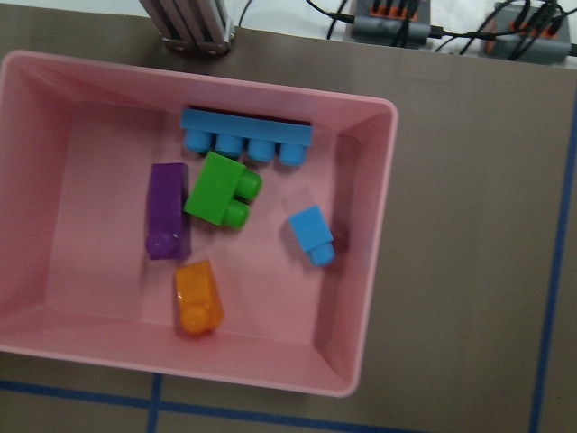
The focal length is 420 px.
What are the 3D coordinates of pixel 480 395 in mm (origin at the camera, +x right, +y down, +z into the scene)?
(197, 186, 429)

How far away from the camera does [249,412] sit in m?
0.429

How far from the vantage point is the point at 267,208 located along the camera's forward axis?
0.432 metres

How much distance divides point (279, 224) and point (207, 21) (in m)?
0.201

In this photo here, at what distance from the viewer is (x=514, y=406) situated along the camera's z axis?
1.406 feet

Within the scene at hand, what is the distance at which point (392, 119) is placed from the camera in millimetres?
332

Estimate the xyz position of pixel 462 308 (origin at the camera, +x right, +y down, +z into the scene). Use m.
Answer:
(0.178, 0.096, 0.430)

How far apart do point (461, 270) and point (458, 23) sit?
327mm

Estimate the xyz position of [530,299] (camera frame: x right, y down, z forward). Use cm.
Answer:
(24.9, 8.7, 43.0)

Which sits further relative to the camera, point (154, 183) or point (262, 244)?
point (262, 244)

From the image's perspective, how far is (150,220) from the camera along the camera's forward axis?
1.288 ft

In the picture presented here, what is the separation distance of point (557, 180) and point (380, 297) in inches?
8.67

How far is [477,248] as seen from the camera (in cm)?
43.1

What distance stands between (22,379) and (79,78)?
31.1cm

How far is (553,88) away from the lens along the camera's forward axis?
0.434m

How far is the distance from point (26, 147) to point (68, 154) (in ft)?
0.199

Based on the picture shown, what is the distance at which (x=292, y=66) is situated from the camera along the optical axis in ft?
1.423

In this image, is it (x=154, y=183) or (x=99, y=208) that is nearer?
(x=154, y=183)

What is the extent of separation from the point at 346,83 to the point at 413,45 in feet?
0.479

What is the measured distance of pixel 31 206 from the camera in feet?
1.274

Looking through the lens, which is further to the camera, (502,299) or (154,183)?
(502,299)
